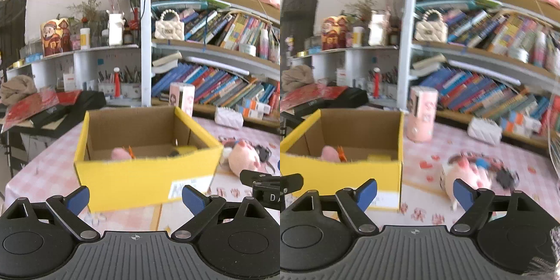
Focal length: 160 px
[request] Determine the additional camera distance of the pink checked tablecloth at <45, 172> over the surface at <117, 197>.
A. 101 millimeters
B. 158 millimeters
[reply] A
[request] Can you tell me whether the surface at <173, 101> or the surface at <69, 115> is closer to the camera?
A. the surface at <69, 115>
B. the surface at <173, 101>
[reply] B
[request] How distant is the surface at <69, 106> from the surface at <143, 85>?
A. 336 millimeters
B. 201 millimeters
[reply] A
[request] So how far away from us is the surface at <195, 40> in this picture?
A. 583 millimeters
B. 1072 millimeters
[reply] A
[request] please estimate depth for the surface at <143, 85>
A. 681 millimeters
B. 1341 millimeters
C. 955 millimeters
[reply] A
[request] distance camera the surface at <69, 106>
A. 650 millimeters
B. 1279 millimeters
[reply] A
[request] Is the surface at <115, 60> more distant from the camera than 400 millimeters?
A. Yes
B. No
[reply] A
